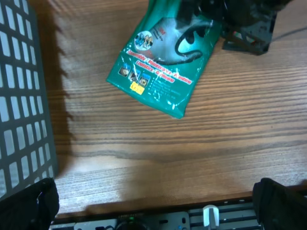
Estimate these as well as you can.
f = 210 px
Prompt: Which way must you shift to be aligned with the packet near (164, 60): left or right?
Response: right

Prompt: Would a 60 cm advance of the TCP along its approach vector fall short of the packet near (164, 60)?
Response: no

